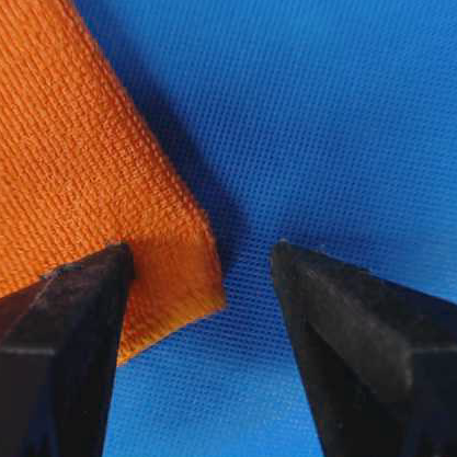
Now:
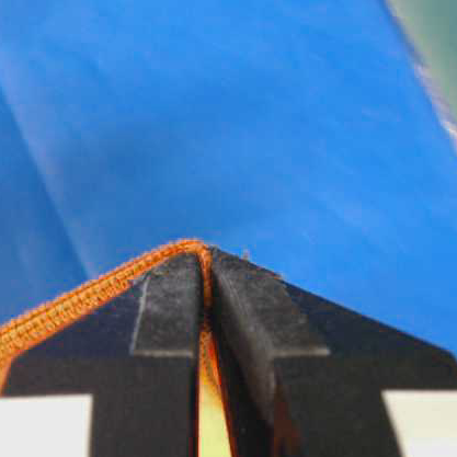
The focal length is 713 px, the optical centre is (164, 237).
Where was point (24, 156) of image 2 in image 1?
out of view
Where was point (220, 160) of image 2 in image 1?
out of view
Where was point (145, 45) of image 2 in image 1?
out of view
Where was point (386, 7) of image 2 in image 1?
out of view
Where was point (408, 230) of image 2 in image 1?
out of view
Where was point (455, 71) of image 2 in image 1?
out of view
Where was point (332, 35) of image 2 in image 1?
out of view
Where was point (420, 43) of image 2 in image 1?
out of view
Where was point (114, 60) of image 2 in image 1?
out of view
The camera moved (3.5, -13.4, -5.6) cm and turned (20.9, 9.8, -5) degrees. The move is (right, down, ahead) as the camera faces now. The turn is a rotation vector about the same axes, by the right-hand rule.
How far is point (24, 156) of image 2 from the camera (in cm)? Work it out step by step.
Same point in image 1: out of view, so can't triangulate
Estimated depth ≈ 27.7 cm
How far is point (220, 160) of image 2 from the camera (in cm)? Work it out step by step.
Same point in image 1: out of view, so can't triangulate
Estimated depth ≈ 29.2 cm
